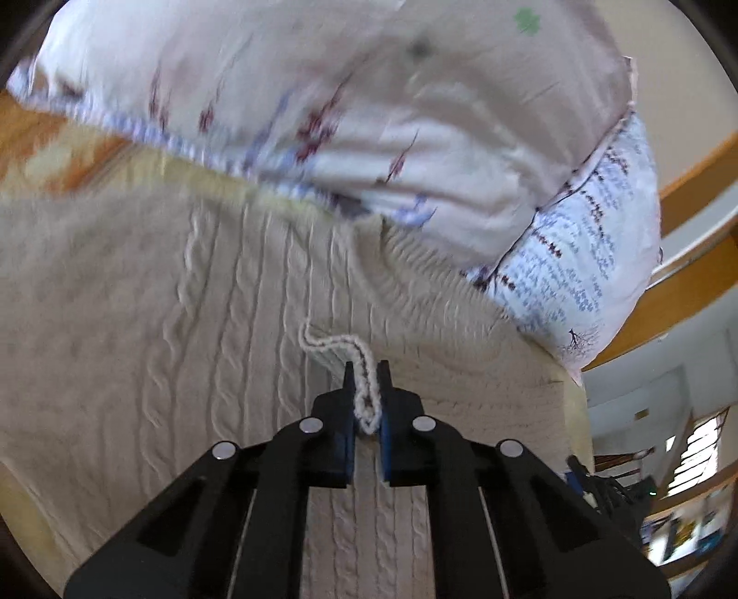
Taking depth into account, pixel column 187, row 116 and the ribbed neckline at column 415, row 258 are 20 centimetres apart.
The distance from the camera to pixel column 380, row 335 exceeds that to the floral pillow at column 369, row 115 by 4 centimetres.
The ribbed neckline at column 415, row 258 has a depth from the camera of 23 centimetres.
